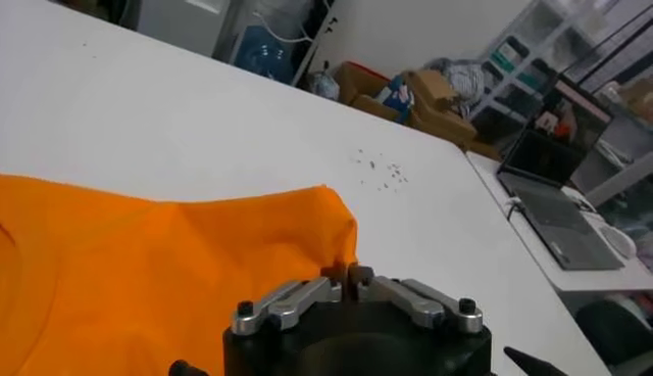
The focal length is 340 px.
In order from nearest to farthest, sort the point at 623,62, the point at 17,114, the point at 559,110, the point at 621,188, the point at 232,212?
the point at 232,212, the point at 17,114, the point at 559,110, the point at 621,188, the point at 623,62

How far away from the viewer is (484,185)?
0.743 meters

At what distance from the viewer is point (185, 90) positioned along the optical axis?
41.9 centimetres

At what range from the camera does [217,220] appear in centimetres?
27.0

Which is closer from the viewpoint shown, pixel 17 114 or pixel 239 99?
pixel 17 114

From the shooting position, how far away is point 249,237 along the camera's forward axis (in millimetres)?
273

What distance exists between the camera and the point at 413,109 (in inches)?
81.56

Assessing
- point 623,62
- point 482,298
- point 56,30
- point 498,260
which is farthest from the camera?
point 623,62

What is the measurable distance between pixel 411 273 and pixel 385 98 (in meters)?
1.770

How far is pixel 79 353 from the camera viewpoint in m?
0.229

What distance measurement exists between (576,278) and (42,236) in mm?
848

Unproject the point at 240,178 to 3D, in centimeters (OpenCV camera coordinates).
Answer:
(-9.7, -1.7, 37.6)

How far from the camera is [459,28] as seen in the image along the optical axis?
6.915ft

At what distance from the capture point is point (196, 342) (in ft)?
0.828

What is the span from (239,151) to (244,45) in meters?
1.388

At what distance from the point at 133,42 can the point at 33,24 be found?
9.6 cm

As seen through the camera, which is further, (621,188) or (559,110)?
(621,188)

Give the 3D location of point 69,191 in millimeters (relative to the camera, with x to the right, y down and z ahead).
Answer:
(-194, -1, 252)

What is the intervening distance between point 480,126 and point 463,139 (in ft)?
1.040

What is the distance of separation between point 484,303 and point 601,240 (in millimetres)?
654

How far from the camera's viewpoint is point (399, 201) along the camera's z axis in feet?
1.699

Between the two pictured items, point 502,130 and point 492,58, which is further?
point 502,130

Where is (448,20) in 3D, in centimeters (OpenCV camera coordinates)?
(74.6, -105.5, 205.0)
